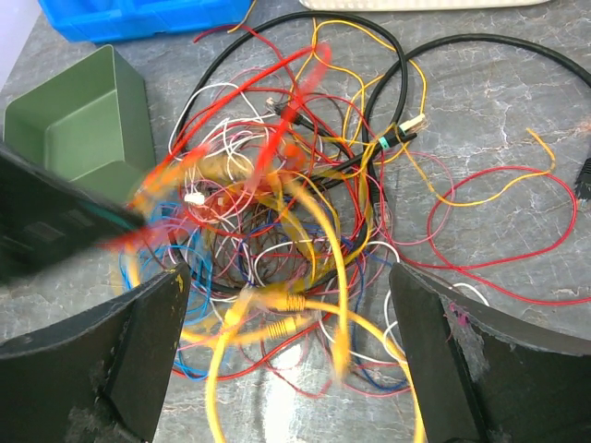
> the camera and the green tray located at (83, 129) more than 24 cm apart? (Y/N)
Y
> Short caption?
Gripper over a tangle of colourful wires
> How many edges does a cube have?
A cube has 12 edges.
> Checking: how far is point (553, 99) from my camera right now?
31.1 cm
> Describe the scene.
A tangled heap of red, yellow, white, blue and black wires and cables lies on a grey, scuffed surface. A green bin and part of a blue one sit toward the upper left. Dark gripper fingers reach in from the bottom, with blurry yellow and red wires close to the camera.
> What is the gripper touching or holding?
It seems to have some yellow and red wires
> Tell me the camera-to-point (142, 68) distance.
51.1 cm
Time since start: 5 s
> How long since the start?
5 s
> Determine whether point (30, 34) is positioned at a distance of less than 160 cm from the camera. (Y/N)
Y
